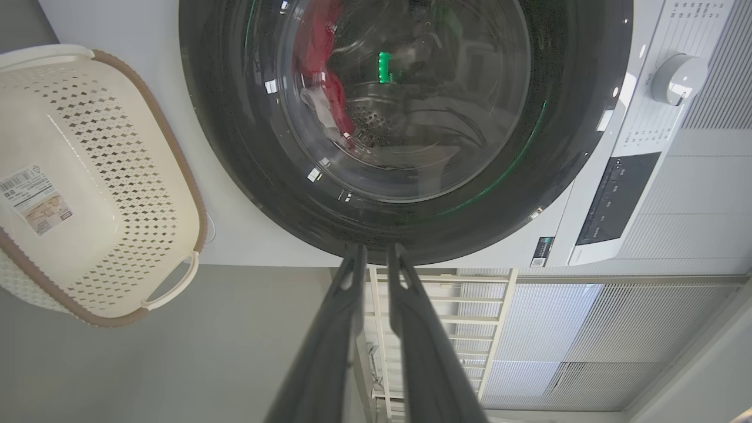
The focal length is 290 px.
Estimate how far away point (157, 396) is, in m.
0.556
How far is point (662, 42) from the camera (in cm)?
30.1
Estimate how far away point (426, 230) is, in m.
0.438
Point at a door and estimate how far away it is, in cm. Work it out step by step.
Position in the image: (235, 147)
Edges: (204, 132), (601, 132)
Apparent size = 601 - 204 = 397 px
Physical size: about 50.1 cm
Depth = focal length * physical size / apparent size = 290 * 50.1 / 397 = 36.6 cm
